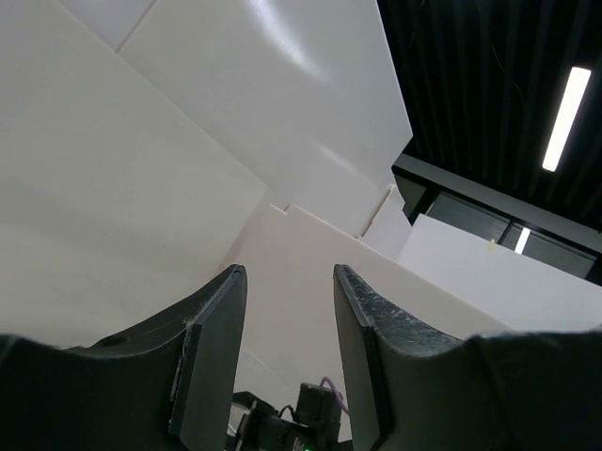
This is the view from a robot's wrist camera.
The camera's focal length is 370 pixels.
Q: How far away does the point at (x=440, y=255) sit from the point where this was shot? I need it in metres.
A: 2.20 m
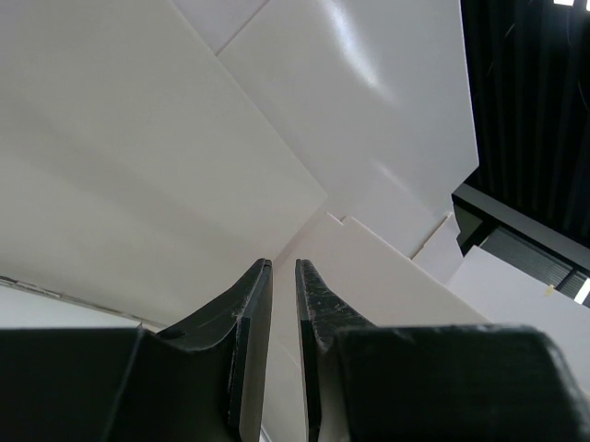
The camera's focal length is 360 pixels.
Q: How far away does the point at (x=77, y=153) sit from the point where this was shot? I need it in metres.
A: 0.61 m
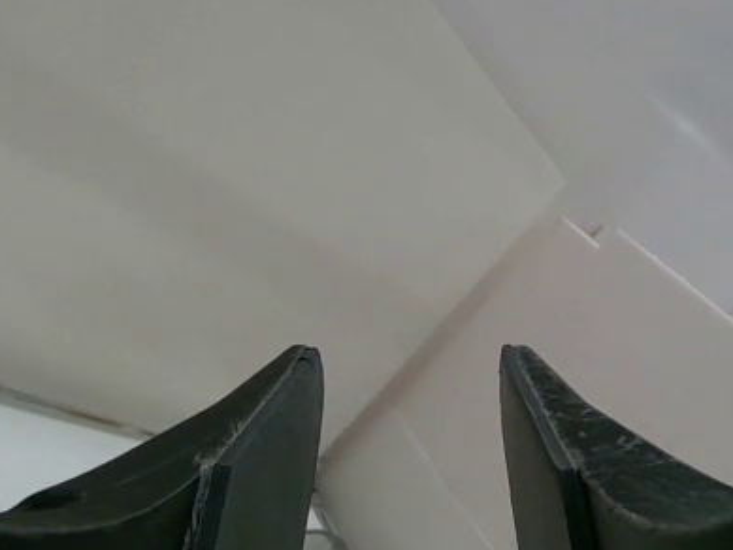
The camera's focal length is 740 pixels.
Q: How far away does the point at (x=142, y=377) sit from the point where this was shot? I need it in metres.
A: 0.84 m
